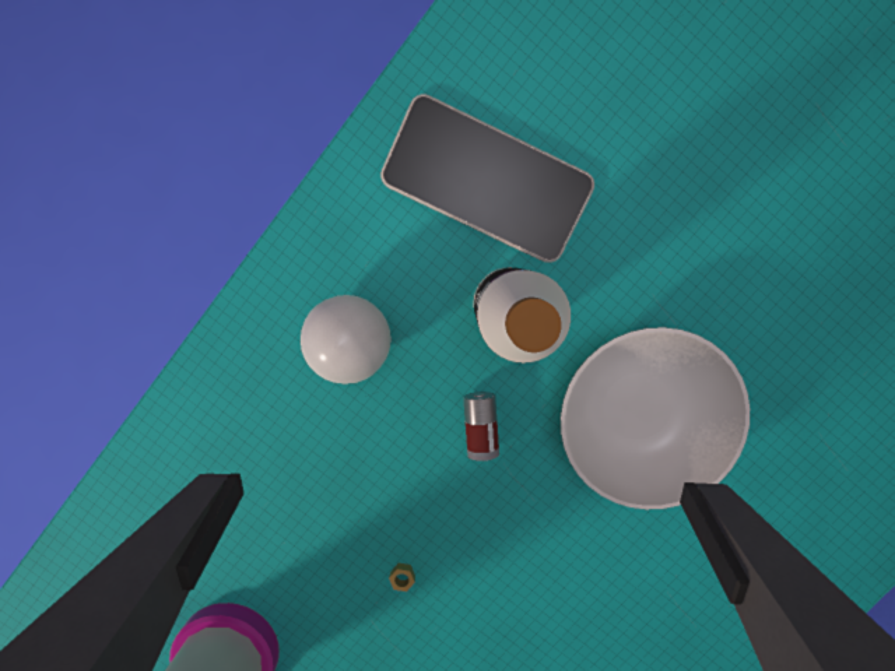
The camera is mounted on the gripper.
Up or down relative to the camera picture to get the arm pointing at the nut at (399,582)? Answer: Down.
Looking at the image, does the phone at (487,179) sit to the right of the end effector? Reply YES or NO. Answer: YES.
Could you work out how far sideways the hand has to go to line up with the nut at (399,582)? Round it. Answer: 5 cm left.
How far forward, along the gripper's axis, is the bowl at (655,417) from the tips of the jaws? Round it. Answer: Roughly 28 cm.
Going 13 cm along the direction the fingers point: short of the ball at (346,338) still? Reply YES or NO. Answer: YES.
The battery at (481,425) closer than 20 cm to the fingertips? Reply YES or NO. Answer: NO.
My fingers vs the surface at (716,327): how far apart, left to right? Round it. Answer: 21 cm right.
